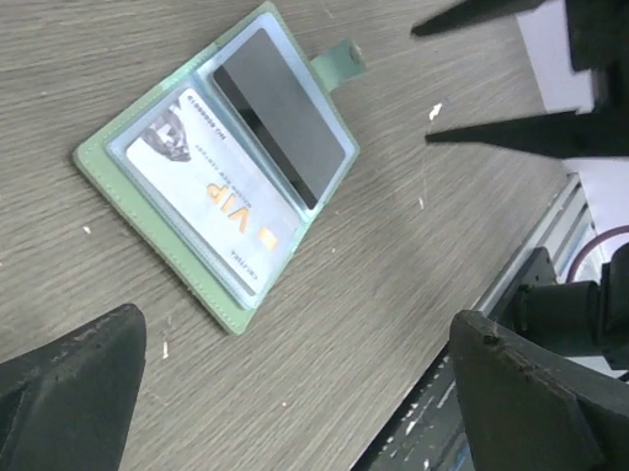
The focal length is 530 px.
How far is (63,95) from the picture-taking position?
20.5 centimetres

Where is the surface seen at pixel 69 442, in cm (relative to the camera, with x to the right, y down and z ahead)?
(-4.6, 3.9, 9.8)

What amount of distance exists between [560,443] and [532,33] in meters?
0.66

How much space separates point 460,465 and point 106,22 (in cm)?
33.8

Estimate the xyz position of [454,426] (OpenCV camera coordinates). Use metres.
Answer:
(0.098, 0.133, 0.366)

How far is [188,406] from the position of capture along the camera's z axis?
0.22 meters

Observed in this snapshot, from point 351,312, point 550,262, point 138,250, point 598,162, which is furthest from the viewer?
point 598,162

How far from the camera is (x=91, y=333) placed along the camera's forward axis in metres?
0.12

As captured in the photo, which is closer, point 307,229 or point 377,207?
point 307,229

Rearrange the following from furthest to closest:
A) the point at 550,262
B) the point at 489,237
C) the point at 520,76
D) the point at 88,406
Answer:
the point at 520,76, the point at 550,262, the point at 489,237, the point at 88,406

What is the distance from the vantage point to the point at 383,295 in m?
0.34

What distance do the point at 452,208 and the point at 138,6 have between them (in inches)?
10.89

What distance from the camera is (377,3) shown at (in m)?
0.40

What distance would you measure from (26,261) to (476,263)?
1.140 feet

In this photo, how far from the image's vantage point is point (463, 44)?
1.645ft

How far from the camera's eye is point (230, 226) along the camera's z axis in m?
0.24

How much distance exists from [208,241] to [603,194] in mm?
629

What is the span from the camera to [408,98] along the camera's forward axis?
0.40m

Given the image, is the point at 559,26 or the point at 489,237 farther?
the point at 559,26

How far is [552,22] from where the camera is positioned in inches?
24.55

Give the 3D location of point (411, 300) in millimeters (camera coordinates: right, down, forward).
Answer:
(65, 44, 358)

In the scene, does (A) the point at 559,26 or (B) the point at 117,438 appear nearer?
(B) the point at 117,438

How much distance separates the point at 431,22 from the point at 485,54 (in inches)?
12.07
